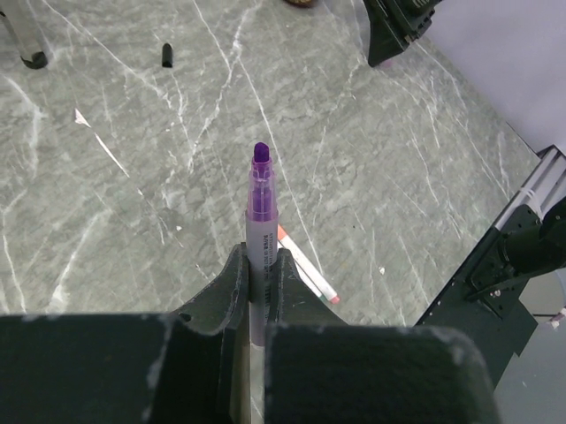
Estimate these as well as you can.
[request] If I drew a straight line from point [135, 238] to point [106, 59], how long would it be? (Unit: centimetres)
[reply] 22.7
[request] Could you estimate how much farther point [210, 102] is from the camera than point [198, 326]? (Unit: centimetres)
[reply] 36.5
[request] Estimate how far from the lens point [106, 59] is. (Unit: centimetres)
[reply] 40.9
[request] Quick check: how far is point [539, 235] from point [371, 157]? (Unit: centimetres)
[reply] 23.2
